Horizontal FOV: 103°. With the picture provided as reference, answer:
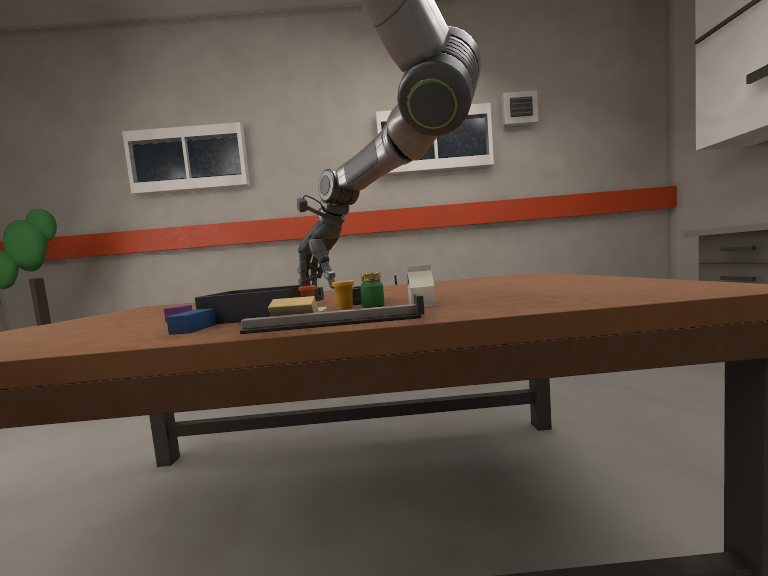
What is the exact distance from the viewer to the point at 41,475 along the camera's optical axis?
149.4cm

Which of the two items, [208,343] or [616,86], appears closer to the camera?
[208,343]

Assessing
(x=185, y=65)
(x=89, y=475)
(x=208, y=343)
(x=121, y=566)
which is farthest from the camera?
(x=185, y=65)

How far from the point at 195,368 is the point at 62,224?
4006mm

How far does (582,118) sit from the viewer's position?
314.9 centimetres

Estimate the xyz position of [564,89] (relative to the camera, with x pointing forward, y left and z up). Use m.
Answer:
(3.122, -1.855, 2.040)

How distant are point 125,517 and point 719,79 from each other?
4.457m

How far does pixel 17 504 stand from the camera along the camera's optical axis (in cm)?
130.1

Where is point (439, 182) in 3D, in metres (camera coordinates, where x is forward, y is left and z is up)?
(3.166, -0.578, 1.099)

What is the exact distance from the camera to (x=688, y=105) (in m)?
2.974

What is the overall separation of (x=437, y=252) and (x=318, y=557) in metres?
2.693

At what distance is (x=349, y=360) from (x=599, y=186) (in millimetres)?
3745

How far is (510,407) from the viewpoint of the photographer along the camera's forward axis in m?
1.764

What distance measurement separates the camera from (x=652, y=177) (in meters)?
3.213

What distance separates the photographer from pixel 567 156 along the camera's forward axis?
3.176 metres

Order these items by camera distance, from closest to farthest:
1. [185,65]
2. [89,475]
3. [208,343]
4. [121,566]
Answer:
[208,343] → [121,566] → [89,475] → [185,65]

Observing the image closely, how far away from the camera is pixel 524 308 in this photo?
60.1 centimetres

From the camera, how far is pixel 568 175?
319.1 centimetres

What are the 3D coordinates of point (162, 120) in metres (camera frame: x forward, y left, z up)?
(3.056, 2.228, 1.685)

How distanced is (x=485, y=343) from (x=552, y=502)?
0.948 metres

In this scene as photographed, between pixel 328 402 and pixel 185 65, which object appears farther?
pixel 185 65

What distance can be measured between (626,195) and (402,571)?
3793 millimetres

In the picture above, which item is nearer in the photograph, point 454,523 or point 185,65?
point 454,523
